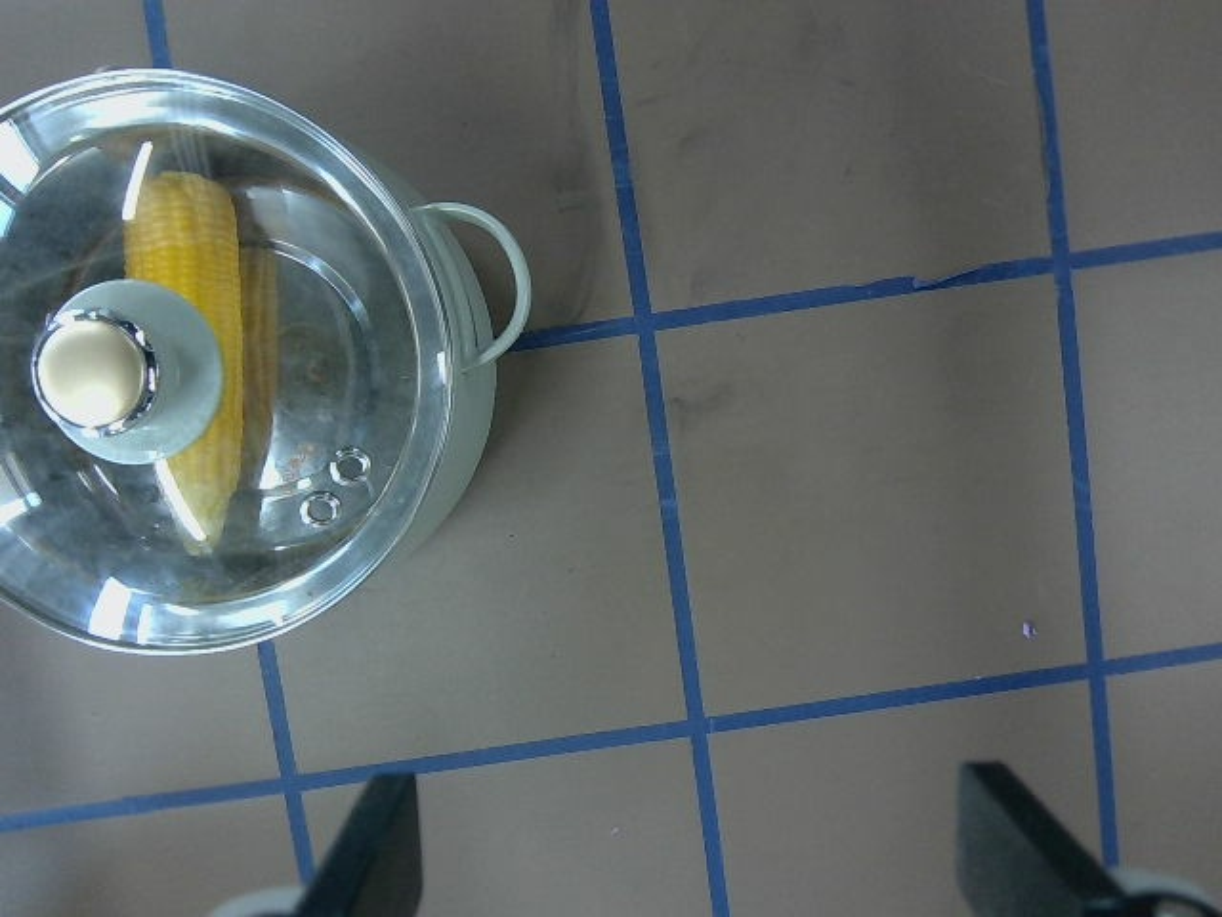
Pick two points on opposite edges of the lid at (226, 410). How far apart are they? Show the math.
Physical size ≈ 23.3 cm
Endpoints: (226, 83), (226, 644)
Size in pixels = 644 - 83 = 561 px
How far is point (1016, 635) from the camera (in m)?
0.517
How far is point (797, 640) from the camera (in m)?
0.516
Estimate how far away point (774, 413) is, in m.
0.502
